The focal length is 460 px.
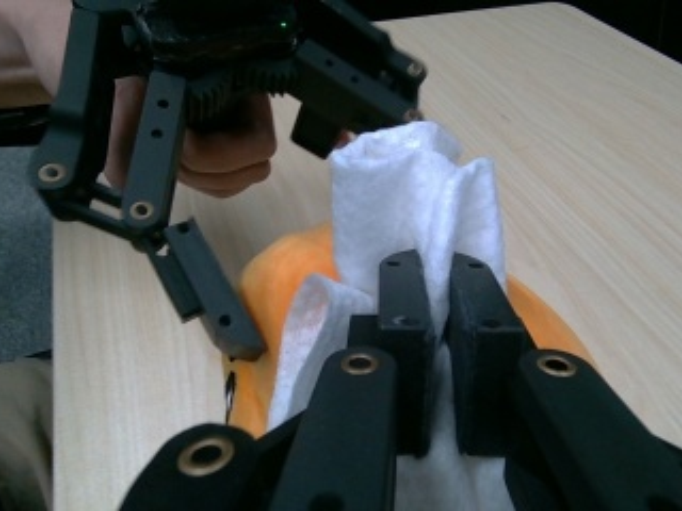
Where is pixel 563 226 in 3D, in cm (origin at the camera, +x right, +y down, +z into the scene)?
(14.8, -1.9, 29.4)

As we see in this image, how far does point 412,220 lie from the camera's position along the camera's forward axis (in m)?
0.107

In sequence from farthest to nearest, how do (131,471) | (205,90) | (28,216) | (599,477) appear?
1. (28,216)
2. (131,471)
3. (205,90)
4. (599,477)

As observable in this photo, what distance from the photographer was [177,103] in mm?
145

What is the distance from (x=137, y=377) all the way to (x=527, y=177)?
0.916ft

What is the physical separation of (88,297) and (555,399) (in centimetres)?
25.9

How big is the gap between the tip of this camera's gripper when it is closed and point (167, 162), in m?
0.083

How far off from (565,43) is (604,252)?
0.333 m

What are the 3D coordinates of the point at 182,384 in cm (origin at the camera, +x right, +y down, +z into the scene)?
(-7.4, 6.1, 22.4)

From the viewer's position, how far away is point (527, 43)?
0.494 meters

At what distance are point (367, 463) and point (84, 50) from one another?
149mm

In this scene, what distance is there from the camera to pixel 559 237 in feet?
0.944

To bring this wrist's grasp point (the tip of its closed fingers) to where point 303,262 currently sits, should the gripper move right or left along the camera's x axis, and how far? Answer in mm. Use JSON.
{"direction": "left", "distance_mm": 28}

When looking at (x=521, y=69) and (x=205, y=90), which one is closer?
(x=205, y=90)

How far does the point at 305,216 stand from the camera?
0.305 meters

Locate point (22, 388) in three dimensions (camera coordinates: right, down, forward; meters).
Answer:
(-0.202, 0.085, 0.313)

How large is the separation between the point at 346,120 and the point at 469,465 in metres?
0.128

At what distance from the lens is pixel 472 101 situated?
15.96 inches

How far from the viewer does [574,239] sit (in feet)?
0.937

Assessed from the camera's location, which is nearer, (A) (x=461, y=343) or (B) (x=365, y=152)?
(A) (x=461, y=343)

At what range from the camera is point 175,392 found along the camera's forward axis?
22.1cm

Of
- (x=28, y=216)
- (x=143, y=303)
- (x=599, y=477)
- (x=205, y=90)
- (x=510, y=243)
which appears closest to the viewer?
(x=599, y=477)

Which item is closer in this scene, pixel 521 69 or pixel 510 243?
pixel 510 243

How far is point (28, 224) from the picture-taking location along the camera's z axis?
129.2 cm

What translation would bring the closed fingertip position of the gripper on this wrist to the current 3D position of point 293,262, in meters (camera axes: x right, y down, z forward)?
(-0.031, -0.007, 0.010)

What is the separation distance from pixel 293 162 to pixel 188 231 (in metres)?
0.216

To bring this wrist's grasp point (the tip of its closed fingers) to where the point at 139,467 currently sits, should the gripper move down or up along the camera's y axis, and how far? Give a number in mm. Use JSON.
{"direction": "down", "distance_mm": 80}
